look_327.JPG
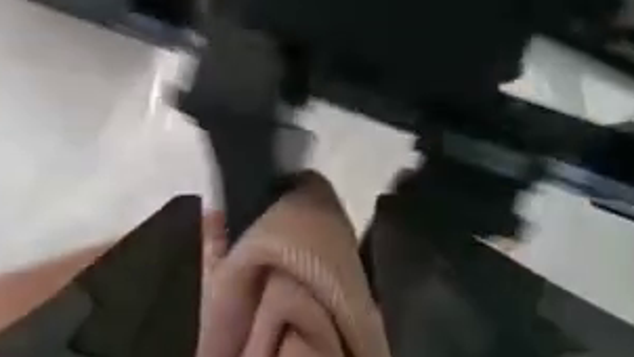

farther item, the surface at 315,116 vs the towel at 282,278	The surface at 315,116
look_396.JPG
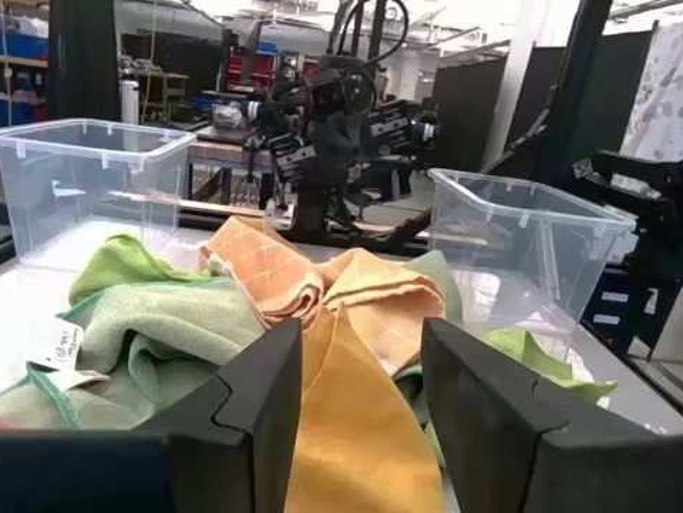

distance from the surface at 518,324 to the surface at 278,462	57 cm
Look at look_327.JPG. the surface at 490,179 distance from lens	16 cm
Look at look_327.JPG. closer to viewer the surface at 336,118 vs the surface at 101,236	The surface at 101,236
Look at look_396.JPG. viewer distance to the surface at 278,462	7 cm
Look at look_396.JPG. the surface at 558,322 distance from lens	60 cm
